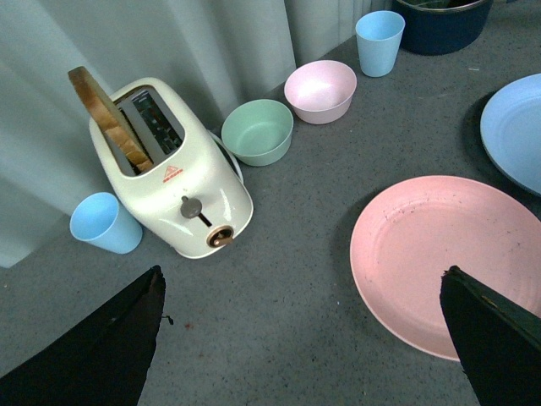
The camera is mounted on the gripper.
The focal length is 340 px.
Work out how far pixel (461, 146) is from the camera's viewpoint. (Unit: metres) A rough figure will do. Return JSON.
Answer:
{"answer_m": 0.50}
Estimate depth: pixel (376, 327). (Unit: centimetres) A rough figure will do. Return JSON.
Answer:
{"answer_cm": 40}
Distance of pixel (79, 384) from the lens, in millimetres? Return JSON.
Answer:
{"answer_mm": 61}
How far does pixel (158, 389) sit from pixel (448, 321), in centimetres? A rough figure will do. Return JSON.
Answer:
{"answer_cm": 43}
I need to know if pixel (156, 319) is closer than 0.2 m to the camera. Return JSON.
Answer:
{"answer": true}
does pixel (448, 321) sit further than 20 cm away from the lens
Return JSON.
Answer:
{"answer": false}
